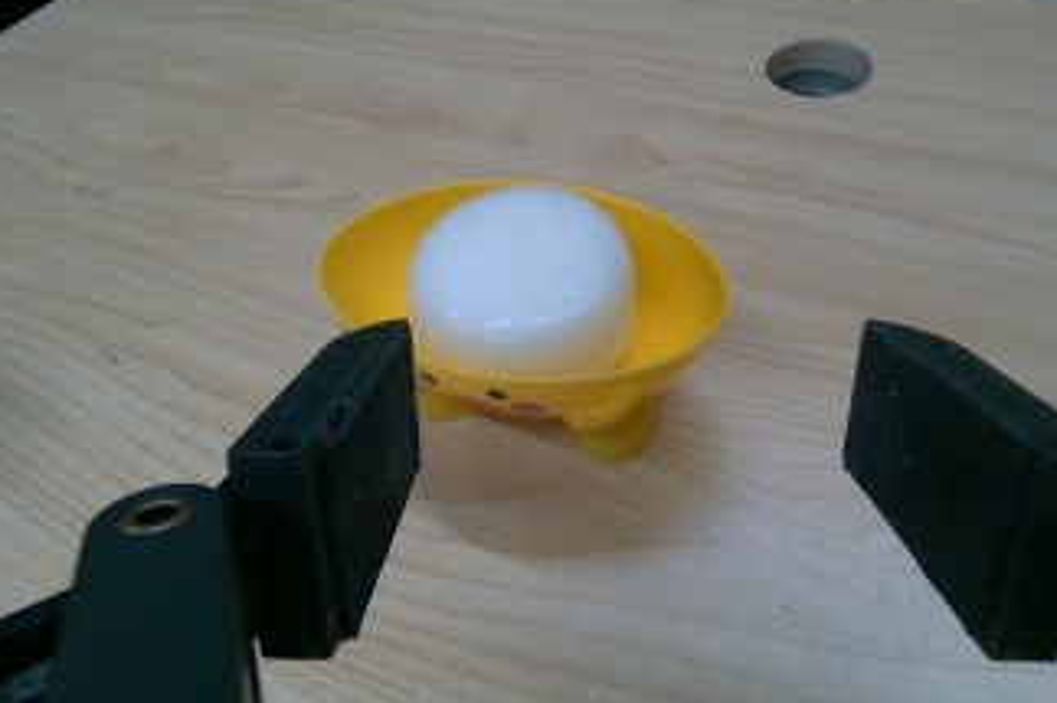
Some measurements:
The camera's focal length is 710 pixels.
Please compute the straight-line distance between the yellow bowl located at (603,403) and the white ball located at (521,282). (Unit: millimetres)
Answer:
Approximately 40 millimetres.
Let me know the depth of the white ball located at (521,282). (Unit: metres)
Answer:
Approximately 0.194 metres.
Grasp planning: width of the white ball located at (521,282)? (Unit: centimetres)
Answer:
Approximately 6.3 centimetres.
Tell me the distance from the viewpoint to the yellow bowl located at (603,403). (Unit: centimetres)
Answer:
Approximately 19.2 centimetres.
